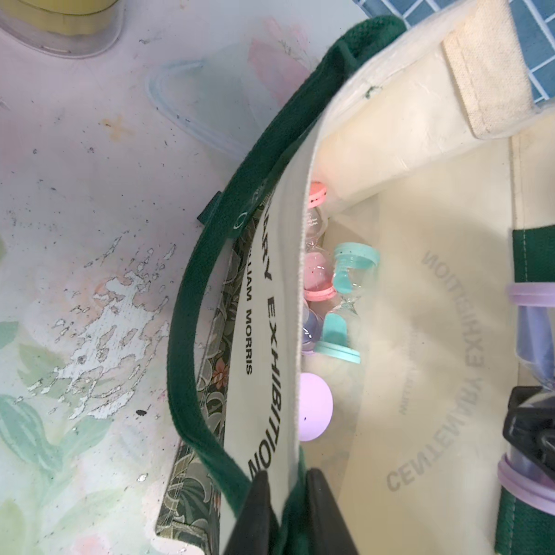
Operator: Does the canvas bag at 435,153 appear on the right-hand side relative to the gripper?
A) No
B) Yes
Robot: B)
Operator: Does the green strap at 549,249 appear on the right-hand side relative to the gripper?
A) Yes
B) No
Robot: A)
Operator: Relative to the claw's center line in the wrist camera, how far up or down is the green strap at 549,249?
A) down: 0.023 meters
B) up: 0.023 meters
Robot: B)
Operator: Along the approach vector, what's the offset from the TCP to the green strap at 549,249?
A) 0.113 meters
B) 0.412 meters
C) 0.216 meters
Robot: A)
